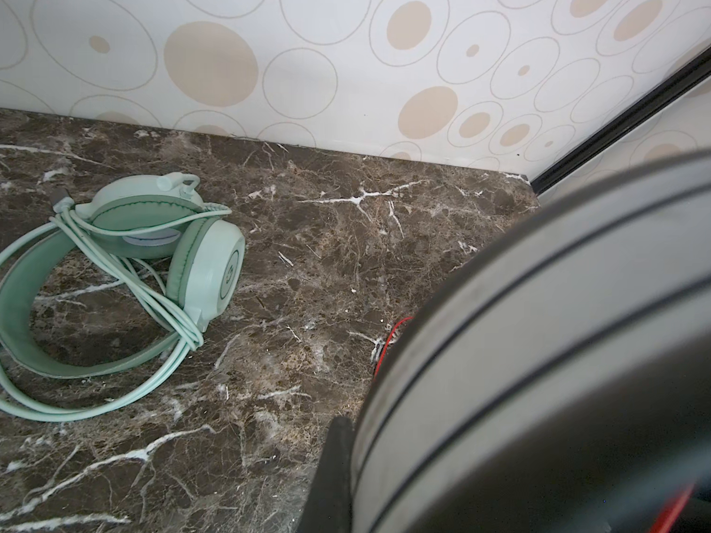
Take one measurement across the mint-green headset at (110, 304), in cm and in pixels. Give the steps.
Physical size ~ 17.6 cm
Edge pixels: (30, 232), (177, 366)
Size in the image = sqrt((177 - 30)**2 + (366 - 232)**2) = 199 px
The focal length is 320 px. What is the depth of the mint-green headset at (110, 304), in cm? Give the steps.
Distance = focal length * physical size / size in the image = 320 * 17.6 / 199 = 28.3 cm
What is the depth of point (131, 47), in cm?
34.9
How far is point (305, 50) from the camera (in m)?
0.397
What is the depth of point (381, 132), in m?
0.551
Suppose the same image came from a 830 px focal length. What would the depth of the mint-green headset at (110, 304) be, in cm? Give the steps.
Distance = focal length * physical size / size in the image = 830 * 17.6 / 199 = 73.4 cm
